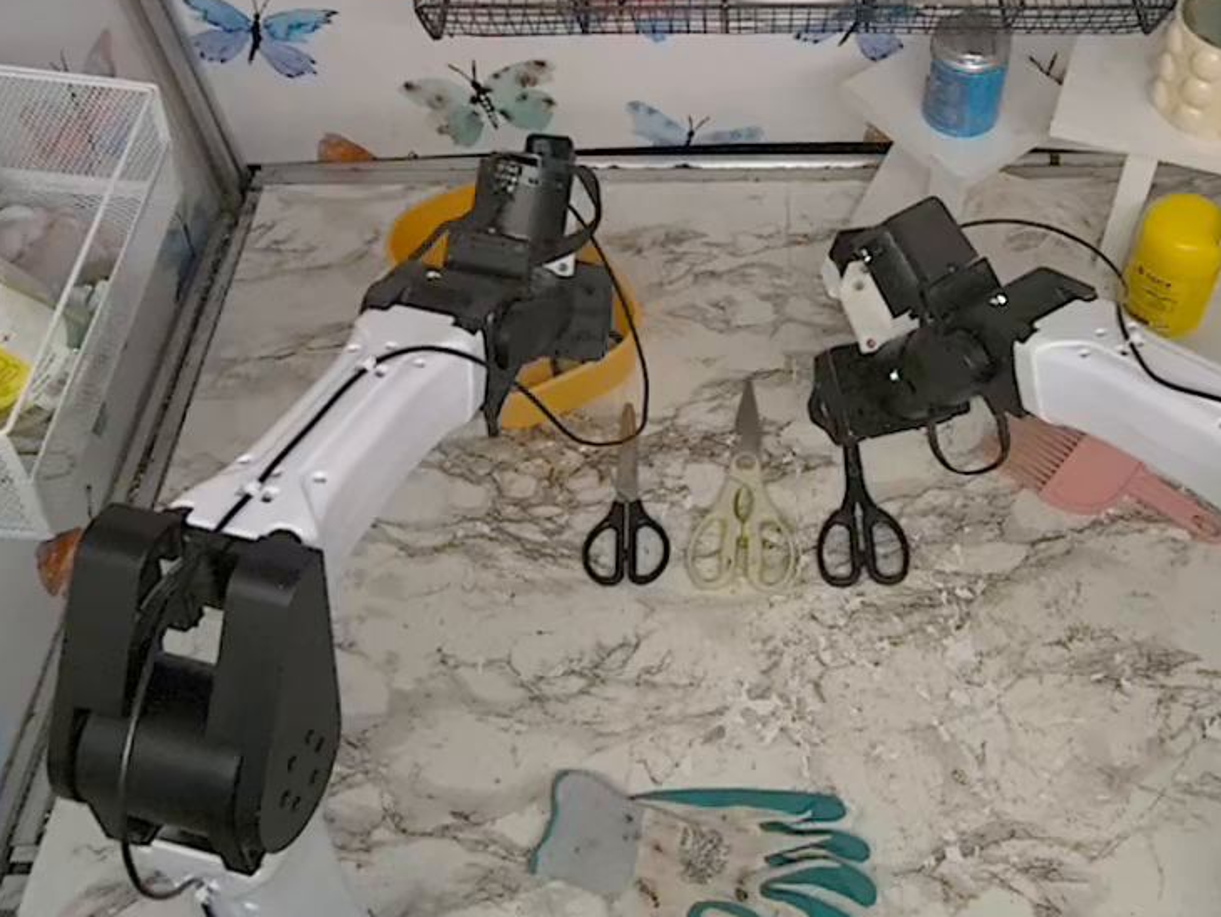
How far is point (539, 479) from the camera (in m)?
1.018
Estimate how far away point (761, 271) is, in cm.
116.5
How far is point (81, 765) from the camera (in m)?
0.485
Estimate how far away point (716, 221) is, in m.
1.205
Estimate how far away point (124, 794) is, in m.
0.483
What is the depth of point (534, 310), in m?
0.696
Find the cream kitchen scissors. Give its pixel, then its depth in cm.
(745, 531), 98.3 cm
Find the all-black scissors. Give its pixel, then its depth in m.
(855, 541), 0.983 m
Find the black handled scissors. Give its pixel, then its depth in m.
(631, 539), 0.983 m
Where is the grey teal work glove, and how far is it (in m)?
(674, 859), 0.821 m
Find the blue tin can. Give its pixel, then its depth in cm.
(969, 62), 98.5 cm
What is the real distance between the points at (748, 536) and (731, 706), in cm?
13.4
